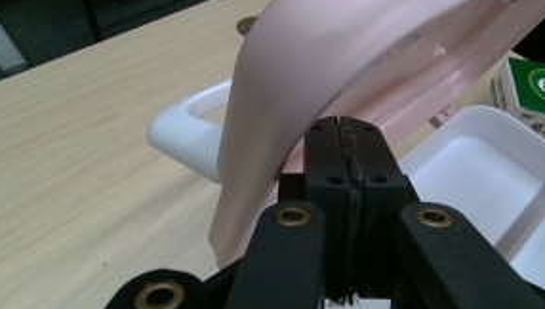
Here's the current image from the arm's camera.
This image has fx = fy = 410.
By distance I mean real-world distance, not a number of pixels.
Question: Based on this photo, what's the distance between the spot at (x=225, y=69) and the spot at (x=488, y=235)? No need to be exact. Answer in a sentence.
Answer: As the crow flies, the spot at (x=225, y=69) to the spot at (x=488, y=235) is 327 mm.

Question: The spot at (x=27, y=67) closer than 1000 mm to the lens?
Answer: no

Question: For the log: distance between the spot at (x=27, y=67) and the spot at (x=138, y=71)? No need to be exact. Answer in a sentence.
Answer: The vector from the spot at (x=27, y=67) to the spot at (x=138, y=71) has a length of 1077 mm.

